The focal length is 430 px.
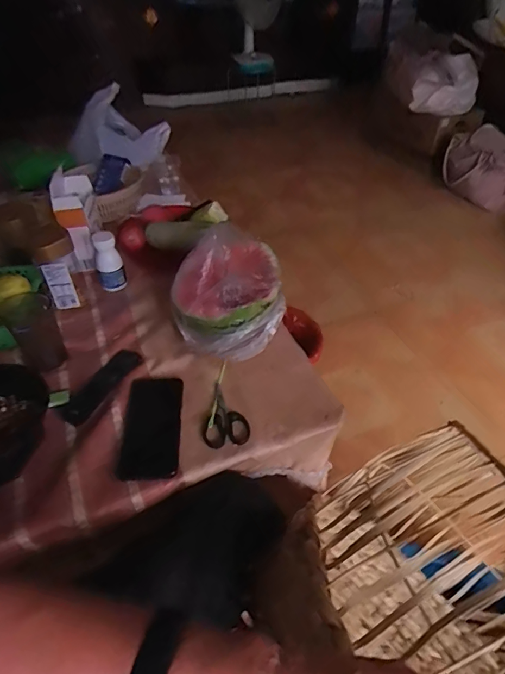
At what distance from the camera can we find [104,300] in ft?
2.629

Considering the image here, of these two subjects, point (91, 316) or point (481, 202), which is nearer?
point (91, 316)

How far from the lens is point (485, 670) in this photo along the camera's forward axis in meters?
0.697

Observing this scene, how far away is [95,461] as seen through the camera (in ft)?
1.850

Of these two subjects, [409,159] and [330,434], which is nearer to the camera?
[330,434]

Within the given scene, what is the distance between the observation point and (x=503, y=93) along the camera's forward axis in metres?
1.825

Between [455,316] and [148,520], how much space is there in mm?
1261

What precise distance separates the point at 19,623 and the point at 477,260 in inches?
69.07

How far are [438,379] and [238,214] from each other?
1.039 meters

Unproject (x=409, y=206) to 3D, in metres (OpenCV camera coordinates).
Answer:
(0.681, -0.566, 1.866)

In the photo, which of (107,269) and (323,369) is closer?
(107,269)

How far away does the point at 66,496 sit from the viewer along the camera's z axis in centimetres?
52.9

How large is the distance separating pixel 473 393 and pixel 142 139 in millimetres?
1158

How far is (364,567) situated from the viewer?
0.732 m

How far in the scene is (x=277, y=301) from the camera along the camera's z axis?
0.647 m

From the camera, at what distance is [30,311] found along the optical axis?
25.33 inches

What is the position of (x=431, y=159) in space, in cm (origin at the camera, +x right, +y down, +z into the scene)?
(81.3, -80.3, 195.0)

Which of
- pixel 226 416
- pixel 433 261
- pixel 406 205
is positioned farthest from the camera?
pixel 406 205

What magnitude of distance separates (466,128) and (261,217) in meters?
1.002

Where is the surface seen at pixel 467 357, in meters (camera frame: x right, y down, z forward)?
(0.663, 0.063, 1.328)

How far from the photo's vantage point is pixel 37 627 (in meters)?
0.279

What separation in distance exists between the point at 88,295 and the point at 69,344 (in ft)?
0.396

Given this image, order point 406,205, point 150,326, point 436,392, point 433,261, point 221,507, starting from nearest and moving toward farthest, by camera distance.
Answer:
point 221,507 → point 150,326 → point 436,392 → point 433,261 → point 406,205
